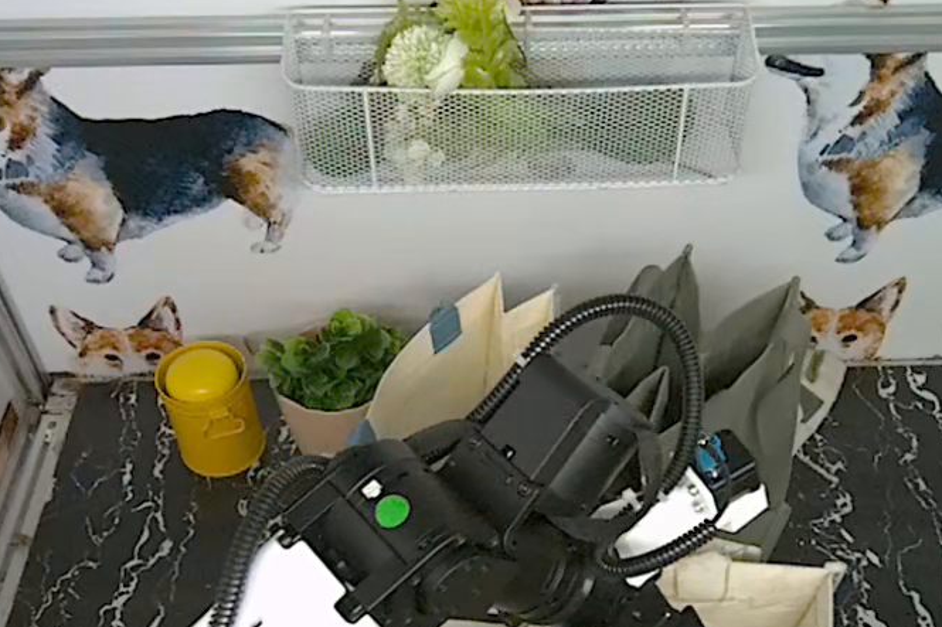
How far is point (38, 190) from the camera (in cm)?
108.0
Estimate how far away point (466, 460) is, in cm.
50.0
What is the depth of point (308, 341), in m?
1.044
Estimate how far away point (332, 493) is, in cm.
45.9
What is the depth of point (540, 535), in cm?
52.5
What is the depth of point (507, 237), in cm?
113.7
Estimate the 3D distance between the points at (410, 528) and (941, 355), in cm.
103.7
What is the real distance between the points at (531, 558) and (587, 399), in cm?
9.0
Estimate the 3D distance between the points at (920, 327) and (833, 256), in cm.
16.7
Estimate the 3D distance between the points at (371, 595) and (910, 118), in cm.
86.3
